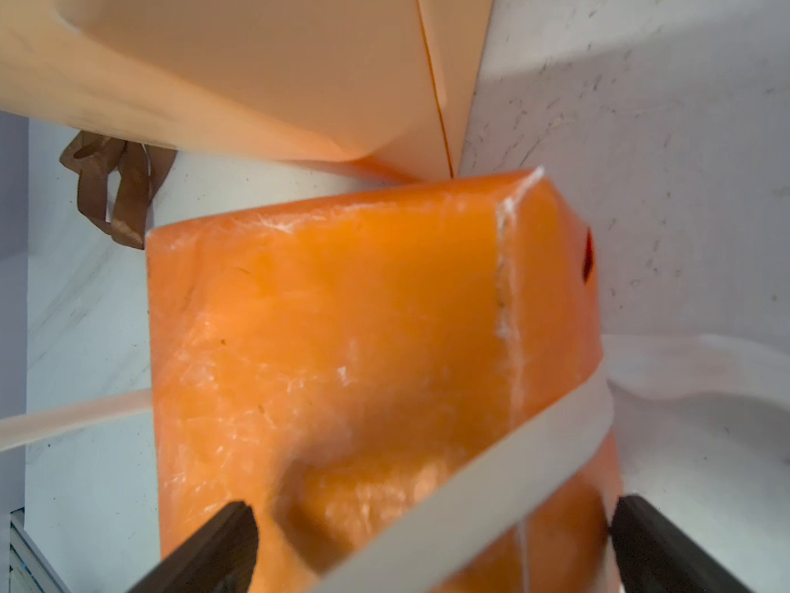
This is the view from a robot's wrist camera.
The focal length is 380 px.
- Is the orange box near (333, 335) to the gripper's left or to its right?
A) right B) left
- B) left
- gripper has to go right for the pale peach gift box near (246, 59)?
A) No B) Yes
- A) No
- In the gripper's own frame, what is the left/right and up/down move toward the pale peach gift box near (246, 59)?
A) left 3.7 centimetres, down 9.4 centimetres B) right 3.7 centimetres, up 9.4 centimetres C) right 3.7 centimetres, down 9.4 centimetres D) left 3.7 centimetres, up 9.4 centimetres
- D) left 3.7 centimetres, up 9.4 centimetres
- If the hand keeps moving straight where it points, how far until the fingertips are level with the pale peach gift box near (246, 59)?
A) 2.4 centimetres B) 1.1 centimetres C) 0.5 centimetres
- A) 2.4 centimetres
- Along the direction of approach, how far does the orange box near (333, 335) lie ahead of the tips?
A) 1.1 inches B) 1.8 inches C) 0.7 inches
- C) 0.7 inches
